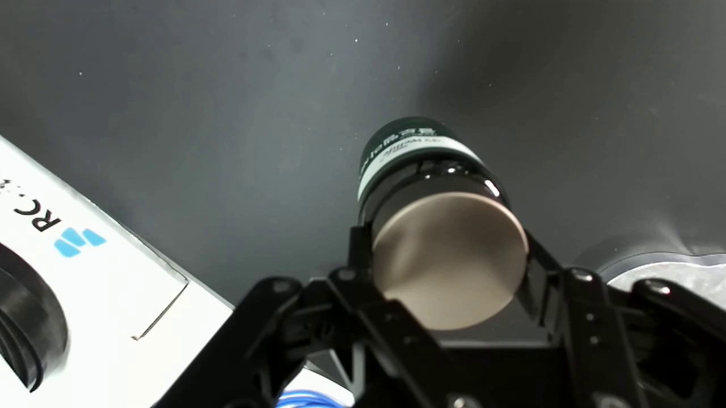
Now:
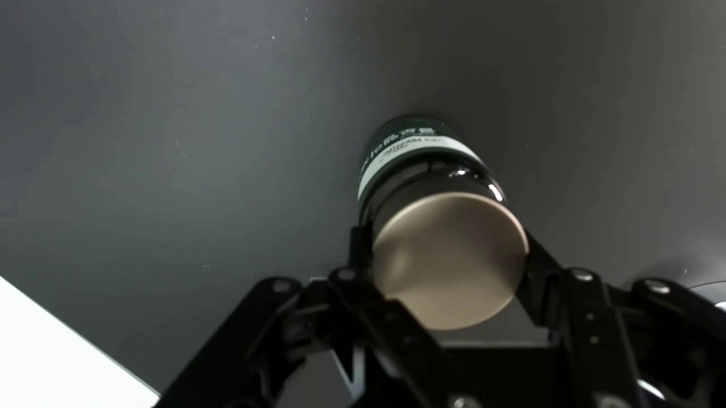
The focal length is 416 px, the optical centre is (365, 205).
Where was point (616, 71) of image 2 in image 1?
[535, 136]
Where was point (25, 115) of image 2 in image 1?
[221, 199]
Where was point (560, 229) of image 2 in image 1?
[524, 228]
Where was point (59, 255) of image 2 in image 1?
[238, 270]
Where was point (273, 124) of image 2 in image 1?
[346, 189]
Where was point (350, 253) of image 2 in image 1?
on the gripper
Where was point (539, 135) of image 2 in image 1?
[498, 176]
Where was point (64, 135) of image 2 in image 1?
[240, 206]
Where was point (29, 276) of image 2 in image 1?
[223, 283]
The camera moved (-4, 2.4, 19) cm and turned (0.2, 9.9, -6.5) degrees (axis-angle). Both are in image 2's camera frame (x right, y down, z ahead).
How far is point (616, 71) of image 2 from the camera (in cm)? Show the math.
Match in image 1: (535, 136)
Lens distortion: small
Without the rotation = (535, 136) rotated by (-0.2, -9.9, 6.5) degrees = (462, 156)
Parallax in x = 462 - 616 = -154 px
Pixels from centre = 462 - 365 = 97 px
Depth = (focal length × move right - pixels from centre × move ahead) / parallax = (416 × (-4) - 97 × 19) / (-154) = (-1664 - 1843) / (-154) = -3507 / (-154) = 22.8 cm
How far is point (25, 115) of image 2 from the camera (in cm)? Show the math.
Match in image 1: (221, 199)
Lens distortion: small
Without the rotation = (221, 199) rotated by (-0.2, -9.9, 6.5) degrees = (136, 178)
Parallax in x = 136 - 25 = 111 px
Pixels from centre = 136 - 365 = -229 px
Depth = (focal length × move right - pixels from centre × move ahead) / parallax = (416 × (-4) - (-229) × 19) / 111 = (-1664 - (-4351)) / 111 = 2687 / 111 = 24.2 cm
